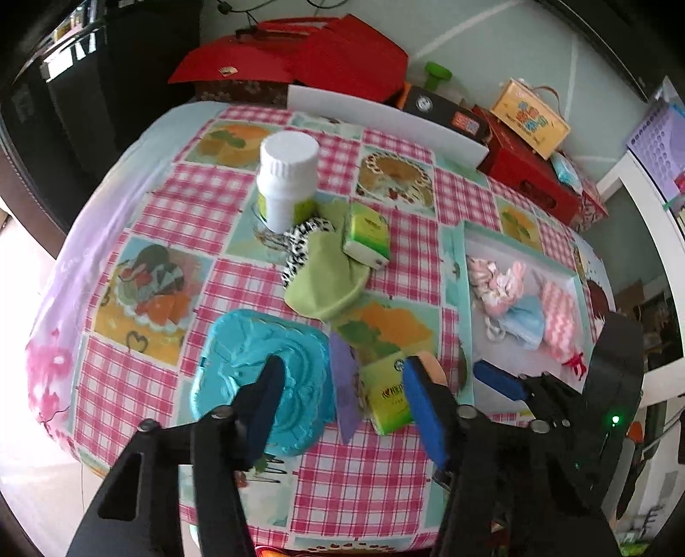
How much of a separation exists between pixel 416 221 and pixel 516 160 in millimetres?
379

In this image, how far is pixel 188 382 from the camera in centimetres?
19.6

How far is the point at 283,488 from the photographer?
0.581 feet

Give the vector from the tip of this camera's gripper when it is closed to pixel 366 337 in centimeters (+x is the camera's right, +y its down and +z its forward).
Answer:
(2.4, 0.6, 11.7)

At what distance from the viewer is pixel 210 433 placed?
0.063m

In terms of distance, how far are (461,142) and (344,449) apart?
0.530 metres

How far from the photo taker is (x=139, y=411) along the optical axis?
172 mm

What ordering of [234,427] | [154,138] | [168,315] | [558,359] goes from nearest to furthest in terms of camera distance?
[234,427]
[168,315]
[558,359]
[154,138]

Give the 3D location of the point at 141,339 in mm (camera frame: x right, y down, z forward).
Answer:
(-191, 43, 195)

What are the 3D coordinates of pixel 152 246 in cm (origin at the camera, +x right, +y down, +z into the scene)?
(-20.6, -5.3, 22.9)

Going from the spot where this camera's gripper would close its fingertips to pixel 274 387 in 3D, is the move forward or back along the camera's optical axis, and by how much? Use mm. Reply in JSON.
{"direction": "back", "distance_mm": 30}

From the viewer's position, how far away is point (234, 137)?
317 millimetres

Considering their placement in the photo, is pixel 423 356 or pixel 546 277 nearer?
pixel 423 356

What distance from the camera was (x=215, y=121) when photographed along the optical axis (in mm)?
326

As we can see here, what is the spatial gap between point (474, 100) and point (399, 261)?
0.654 m

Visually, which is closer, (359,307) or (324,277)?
(324,277)

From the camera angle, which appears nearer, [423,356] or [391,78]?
[423,356]

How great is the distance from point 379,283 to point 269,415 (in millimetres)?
204

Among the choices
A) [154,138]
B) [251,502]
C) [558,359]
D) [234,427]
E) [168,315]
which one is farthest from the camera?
[154,138]

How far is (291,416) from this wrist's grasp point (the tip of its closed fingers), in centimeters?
4.2

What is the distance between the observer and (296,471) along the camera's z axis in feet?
0.614

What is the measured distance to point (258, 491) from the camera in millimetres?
171

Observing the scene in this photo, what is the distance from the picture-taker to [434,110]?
1.224 ft

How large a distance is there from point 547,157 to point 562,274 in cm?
36.1

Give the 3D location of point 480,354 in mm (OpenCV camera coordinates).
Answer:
(156, 66, 260)

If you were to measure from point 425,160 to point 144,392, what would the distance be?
1.595ft

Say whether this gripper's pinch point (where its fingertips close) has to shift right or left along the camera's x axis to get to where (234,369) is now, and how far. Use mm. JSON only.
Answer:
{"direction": "left", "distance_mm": 60}
